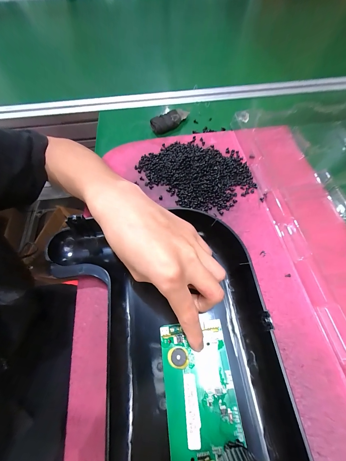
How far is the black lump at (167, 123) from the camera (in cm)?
36.2
